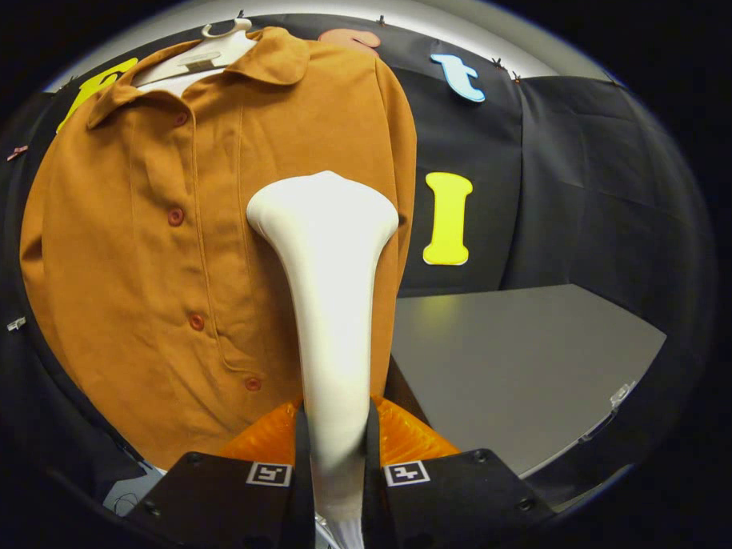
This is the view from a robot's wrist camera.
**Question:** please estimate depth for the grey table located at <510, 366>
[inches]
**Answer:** approx. 8in

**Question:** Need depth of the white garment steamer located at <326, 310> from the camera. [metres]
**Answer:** approx. 0.11m

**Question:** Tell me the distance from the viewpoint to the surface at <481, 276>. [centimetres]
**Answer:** approx. 84cm

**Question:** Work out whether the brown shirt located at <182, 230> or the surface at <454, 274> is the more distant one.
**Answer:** the surface at <454, 274>

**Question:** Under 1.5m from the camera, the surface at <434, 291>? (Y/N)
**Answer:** Y

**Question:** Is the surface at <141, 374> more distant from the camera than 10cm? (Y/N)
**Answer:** Y

